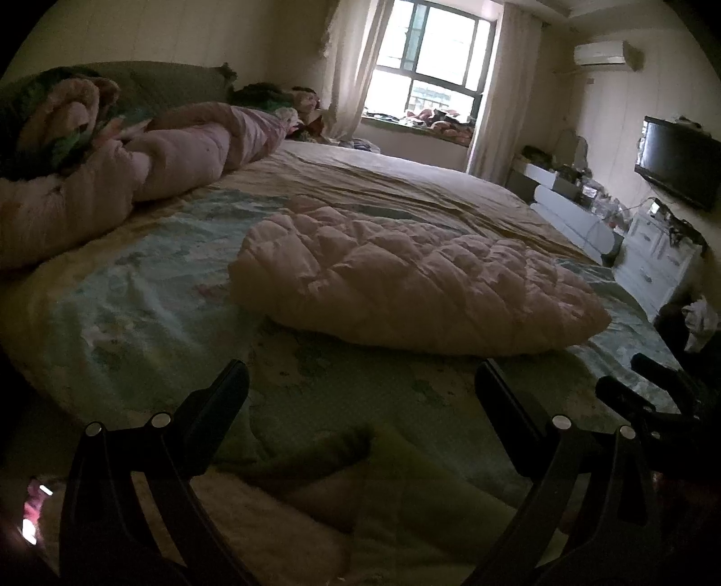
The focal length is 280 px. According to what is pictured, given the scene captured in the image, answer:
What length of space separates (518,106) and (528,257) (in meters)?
2.841

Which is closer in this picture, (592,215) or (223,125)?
(223,125)

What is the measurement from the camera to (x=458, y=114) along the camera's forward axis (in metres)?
2.554

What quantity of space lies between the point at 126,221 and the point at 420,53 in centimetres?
362.3

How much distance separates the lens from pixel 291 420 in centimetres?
22.9

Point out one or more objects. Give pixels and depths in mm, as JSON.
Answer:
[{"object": "rolled pink duvet", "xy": [134, 171], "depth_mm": 446}, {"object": "bed", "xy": [405, 189], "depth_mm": 992}]

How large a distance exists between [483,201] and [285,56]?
2.595 meters

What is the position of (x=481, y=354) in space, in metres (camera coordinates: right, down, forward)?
(0.154, 0.086, 0.320)

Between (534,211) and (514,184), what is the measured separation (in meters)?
1.678

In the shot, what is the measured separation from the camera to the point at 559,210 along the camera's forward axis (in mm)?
1773

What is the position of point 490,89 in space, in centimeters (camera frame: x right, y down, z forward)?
(132.9, -199.8, 205.3)

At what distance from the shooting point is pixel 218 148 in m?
0.719

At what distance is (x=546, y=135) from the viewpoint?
2259mm

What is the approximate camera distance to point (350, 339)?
0.987 feet

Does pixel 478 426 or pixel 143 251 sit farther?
pixel 143 251

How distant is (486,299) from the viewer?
31.3cm

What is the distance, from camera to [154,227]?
498 mm
